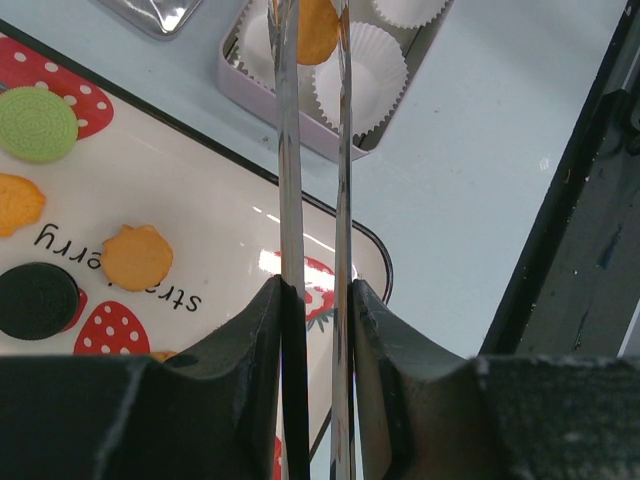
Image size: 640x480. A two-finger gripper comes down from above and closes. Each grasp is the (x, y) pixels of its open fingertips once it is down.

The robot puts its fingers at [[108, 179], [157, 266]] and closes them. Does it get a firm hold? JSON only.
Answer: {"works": false, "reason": "finger_hits_object"}

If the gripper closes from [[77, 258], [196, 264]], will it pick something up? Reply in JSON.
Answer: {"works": true}

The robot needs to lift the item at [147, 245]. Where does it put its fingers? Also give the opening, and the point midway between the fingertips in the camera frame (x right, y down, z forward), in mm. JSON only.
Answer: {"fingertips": [[111, 213], [166, 296]], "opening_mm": 63, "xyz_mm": [-120, 8, 254]}

